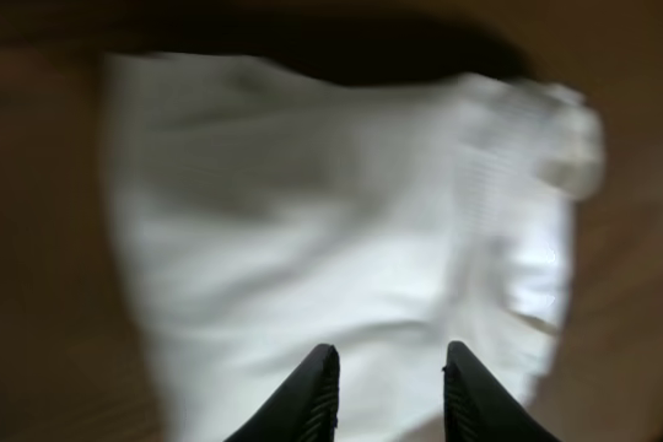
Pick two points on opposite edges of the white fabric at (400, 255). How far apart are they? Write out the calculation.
Actual size ≈ 25.2 cm
Edges: (116, 245), (569, 262)
Size in the image = sqrt((569 - 116)^2 + (262 - 245)^2) = 453 px
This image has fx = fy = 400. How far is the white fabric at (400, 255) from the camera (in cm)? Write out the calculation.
Depth = focal length * actual size / size in the image = 400 * 25.2 / 453 = 22.3 cm
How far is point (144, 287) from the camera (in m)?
0.191
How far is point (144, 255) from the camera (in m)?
0.187
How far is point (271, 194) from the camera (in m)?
0.196
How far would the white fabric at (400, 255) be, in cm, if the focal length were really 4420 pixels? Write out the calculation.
Depth = focal length * actual size / size in the image = 4420 * 25.2 / 453 = 245.9 cm
